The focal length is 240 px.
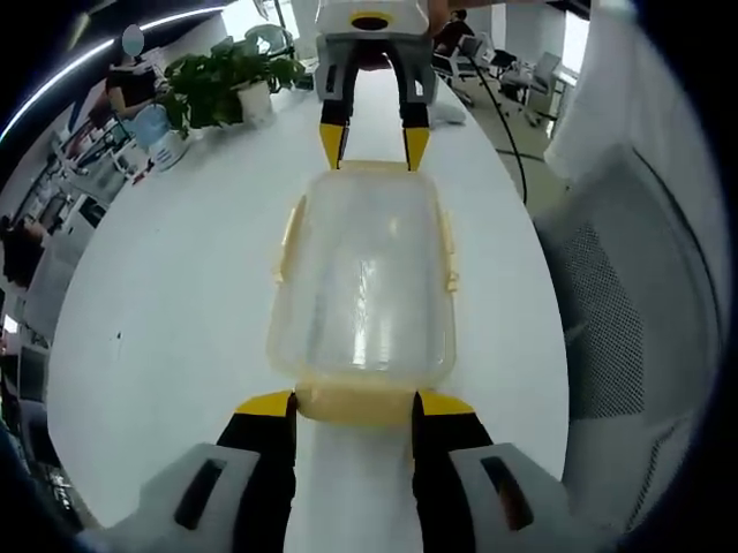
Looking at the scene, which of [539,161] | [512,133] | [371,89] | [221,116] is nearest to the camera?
[221,116]

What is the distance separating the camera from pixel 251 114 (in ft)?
1.438

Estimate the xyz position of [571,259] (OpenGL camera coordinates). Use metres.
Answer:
(0.243, 0.023, -0.211)

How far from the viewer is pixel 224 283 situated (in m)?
0.252

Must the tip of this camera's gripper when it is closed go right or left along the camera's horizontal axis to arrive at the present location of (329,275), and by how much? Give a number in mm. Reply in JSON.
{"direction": "left", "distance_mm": 27}

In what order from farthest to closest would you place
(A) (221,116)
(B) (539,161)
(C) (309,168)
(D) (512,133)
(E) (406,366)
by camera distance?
(D) (512,133) → (B) (539,161) → (A) (221,116) → (C) (309,168) → (E) (406,366)

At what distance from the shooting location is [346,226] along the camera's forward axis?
8.50 inches

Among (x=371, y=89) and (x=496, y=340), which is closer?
(x=496, y=340)

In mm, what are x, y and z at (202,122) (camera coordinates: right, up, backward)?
(-430, 415, -439)

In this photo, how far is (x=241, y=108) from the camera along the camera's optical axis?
16.71 inches

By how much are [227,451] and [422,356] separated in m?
0.148

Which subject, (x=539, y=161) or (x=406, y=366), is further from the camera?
(x=539, y=161)

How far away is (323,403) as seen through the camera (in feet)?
0.363

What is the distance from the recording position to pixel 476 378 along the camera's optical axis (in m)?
0.178

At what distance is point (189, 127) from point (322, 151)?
483 millimetres

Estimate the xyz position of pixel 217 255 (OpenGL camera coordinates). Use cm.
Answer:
(-19.2, 3.1, -27.7)

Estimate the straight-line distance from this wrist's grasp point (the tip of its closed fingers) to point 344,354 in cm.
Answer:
5.3

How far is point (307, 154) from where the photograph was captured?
367mm

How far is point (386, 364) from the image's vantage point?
17.1 cm

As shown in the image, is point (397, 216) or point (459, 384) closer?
point (459, 384)

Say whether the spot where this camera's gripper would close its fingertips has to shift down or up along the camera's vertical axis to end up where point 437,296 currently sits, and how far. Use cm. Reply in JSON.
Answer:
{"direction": "up", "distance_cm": 3.6}

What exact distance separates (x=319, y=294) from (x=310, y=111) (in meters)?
0.516

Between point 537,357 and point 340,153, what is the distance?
0.260 m

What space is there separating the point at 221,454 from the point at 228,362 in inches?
7.08

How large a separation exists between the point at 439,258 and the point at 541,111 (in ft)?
11.880

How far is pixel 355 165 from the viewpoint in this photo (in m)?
0.207

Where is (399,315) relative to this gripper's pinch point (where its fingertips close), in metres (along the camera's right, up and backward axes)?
(0.030, 0.023, -0.063)
